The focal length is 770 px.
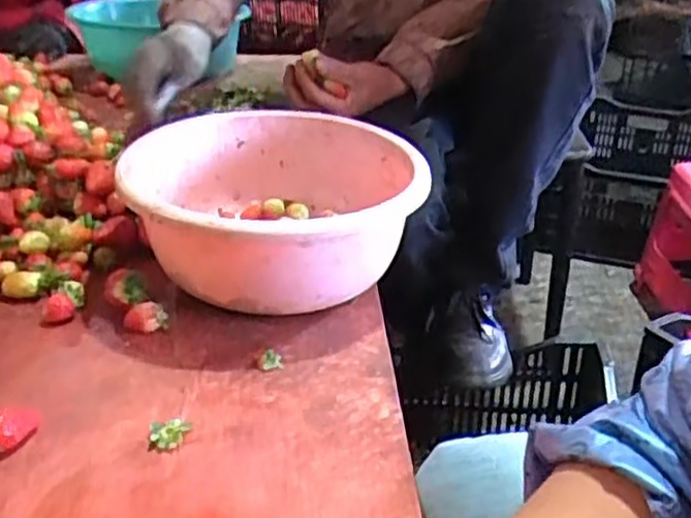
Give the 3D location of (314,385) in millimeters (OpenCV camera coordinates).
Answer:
(-23, 94, 570)

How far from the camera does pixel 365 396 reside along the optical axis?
559 millimetres

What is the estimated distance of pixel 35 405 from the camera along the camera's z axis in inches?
21.05

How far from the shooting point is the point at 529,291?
5.044 feet

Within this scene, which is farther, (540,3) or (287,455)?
(540,3)

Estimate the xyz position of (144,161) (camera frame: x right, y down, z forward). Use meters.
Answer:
(-0.180, -0.087, 0.702)

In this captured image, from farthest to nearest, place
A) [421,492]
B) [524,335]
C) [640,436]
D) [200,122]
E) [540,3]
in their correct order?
1. [524,335]
2. [540,3]
3. [200,122]
4. [421,492]
5. [640,436]

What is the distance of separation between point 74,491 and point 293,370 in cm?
17.8

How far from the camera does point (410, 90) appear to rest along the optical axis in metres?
0.970

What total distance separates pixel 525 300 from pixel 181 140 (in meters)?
0.954

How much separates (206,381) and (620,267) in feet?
4.025

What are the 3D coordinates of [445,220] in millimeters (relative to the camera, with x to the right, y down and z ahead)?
(127, -49, 965)

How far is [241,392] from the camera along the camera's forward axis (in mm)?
565

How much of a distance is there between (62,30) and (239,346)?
1.061m

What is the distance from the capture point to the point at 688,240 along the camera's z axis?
1.473m

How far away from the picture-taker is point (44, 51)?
127.0 centimetres

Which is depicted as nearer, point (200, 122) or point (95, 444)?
point (95, 444)

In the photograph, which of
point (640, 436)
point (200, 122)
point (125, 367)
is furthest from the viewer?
point (200, 122)

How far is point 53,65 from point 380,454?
1.002 m

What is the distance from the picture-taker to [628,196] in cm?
158.5

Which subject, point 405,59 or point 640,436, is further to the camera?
point 405,59

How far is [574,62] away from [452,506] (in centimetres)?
56.9

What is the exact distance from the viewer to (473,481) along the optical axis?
44.9cm
